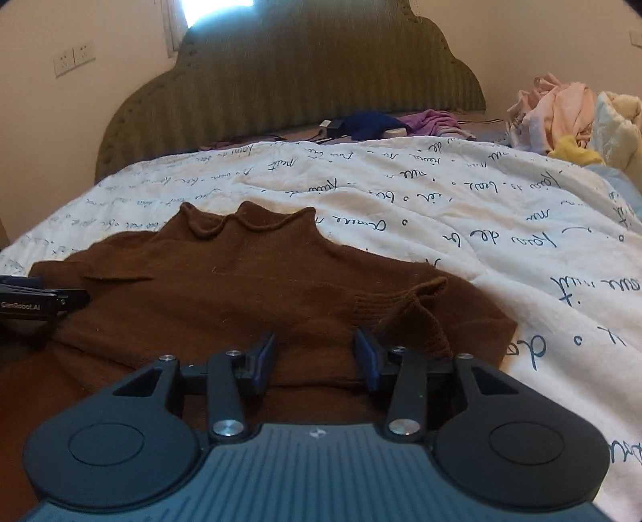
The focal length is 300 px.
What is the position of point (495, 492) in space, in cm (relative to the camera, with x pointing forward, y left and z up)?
(3.4, -3.0, -3.8)

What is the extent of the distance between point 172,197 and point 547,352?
1.448 feet

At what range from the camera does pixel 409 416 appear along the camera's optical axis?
0.060 m

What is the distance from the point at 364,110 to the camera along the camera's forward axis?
117.6cm

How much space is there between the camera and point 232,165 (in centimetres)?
42.4

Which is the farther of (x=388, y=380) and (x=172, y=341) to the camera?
(x=172, y=341)

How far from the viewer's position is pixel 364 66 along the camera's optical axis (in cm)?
107.3

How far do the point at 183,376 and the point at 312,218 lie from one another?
185 mm

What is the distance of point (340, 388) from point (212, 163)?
1.420 feet

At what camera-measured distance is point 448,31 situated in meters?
1.183

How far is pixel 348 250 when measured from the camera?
21.0cm

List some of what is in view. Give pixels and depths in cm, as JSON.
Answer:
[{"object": "olive ribbed headboard", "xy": [304, 76], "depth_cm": 99.1}, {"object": "brown knitted sweater", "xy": [240, 289], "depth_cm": 18.4}, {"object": "white quilt", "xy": [461, 209], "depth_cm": 24.3}, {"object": "dark blue garment", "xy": [369, 120], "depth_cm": 79.7}, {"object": "ribbed cuff", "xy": [417, 309], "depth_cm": 12.7}]

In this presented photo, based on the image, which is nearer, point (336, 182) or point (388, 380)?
point (388, 380)

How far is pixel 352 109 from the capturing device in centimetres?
115.0

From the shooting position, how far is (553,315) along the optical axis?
0.390ft

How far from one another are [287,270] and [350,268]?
43mm

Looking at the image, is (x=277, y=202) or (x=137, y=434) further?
(x=277, y=202)

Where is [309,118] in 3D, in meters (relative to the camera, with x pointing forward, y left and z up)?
(1.085, 0.035, 0.604)
